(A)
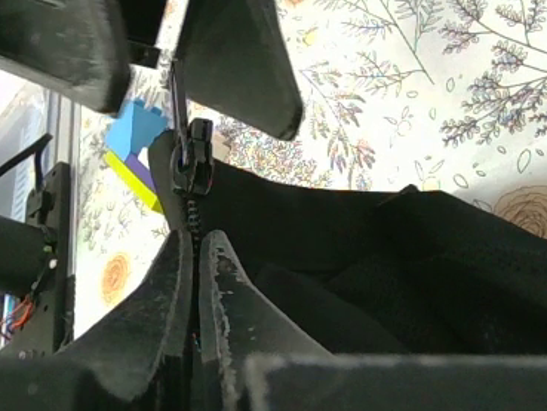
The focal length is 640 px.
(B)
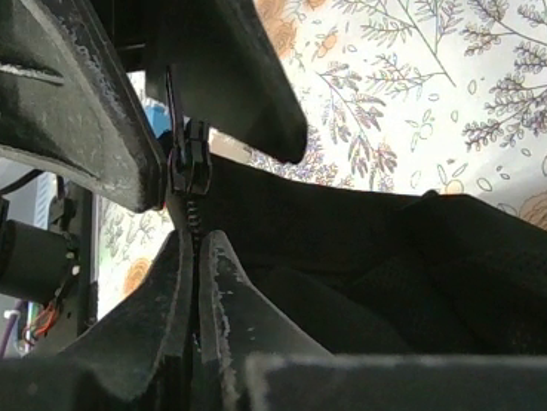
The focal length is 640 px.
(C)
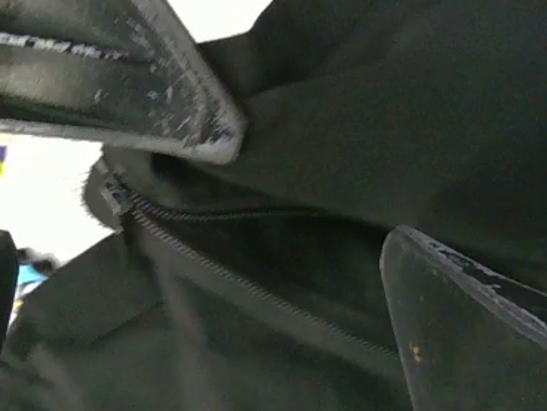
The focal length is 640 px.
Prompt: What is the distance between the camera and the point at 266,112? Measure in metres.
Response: Somewhere near 0.195m.

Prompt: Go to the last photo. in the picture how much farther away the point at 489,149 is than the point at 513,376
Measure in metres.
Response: By about 0.109m.

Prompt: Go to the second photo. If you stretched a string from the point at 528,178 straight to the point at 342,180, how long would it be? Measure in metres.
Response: Straight line: 0.101m.

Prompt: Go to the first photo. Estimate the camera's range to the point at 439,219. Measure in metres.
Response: 0.253m or so.

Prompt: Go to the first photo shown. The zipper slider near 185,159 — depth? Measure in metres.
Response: Close to 0.153m.

